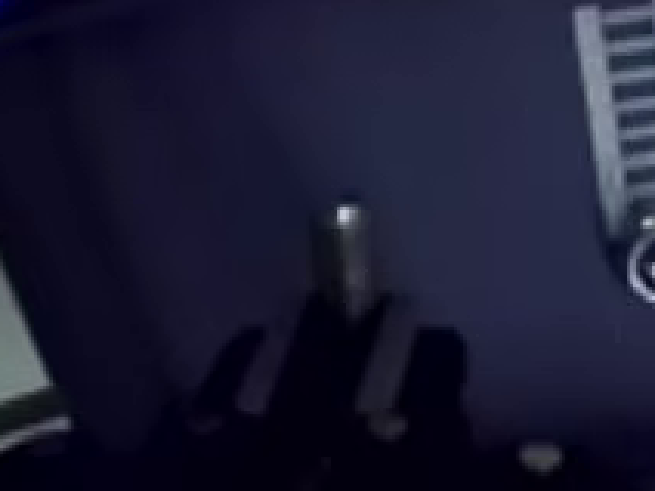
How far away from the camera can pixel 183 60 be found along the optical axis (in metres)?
0.232

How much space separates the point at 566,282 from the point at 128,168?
0.094 meters

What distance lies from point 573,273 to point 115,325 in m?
0.099

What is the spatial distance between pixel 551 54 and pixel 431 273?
0.176 ft

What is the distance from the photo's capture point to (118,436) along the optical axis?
0.253 meters

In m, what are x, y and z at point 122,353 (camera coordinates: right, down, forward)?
(-0.045, 0.023, 0.256)

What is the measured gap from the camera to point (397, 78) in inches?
8.96

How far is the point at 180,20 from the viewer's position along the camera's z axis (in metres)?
0.229

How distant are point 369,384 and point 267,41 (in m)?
0.098

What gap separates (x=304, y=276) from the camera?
0.822 feet

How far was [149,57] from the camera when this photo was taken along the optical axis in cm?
23.3

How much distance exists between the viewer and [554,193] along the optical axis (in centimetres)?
23.4

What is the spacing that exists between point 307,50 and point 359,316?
68mm

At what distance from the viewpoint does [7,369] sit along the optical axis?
28.0cm

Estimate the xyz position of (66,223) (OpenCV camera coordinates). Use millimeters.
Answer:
(-54, -4, 241)

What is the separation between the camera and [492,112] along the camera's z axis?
0.228 meters

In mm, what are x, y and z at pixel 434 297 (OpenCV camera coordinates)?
(22, 11, 249)

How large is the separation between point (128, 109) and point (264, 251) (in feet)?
0.135
